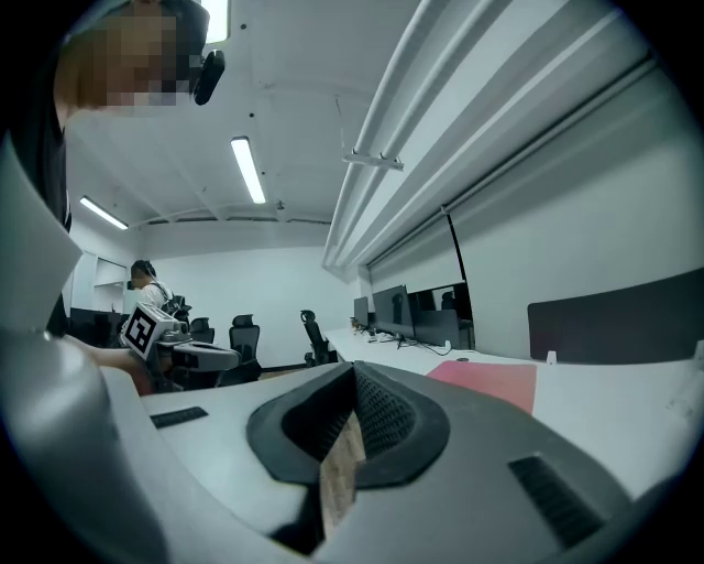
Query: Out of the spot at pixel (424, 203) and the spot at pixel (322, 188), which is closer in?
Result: The spot at pixel (424, 203).
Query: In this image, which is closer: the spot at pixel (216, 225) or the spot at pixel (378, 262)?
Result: The spot at pixel (378, 262).
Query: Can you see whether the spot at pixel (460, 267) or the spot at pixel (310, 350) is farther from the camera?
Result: The spot at pixel (310, 350).
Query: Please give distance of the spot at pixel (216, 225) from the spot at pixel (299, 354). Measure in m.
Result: 3.45 m.
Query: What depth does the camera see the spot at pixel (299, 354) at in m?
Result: 2.90 m.
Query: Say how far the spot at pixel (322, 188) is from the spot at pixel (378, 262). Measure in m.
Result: 1.80 m.
